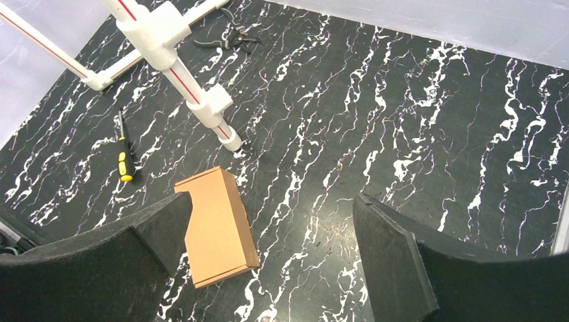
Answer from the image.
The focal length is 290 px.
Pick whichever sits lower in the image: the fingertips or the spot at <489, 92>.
the fingertips
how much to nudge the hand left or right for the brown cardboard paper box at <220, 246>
left 9.4cm
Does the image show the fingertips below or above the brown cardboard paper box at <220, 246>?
above
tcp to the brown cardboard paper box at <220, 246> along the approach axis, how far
11.7cm
